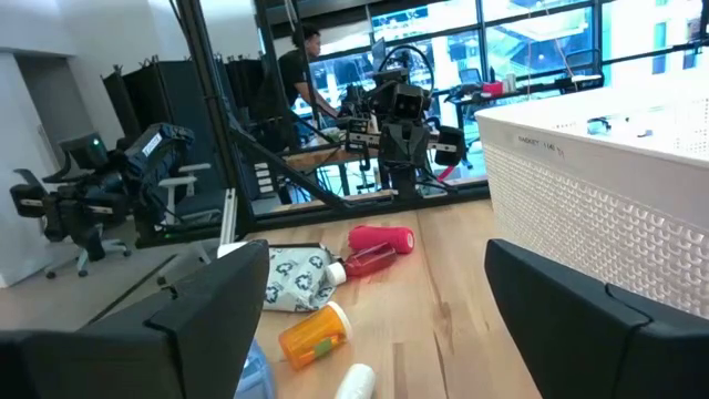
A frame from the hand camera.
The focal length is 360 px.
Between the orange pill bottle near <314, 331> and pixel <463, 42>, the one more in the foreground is the orange pill bottle near <314, 331>.
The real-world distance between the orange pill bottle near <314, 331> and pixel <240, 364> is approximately 0.31 metres.
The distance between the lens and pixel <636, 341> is 0.06 metres.
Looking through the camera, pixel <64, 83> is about 3.81 metres away.
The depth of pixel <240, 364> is 0.08 metres.
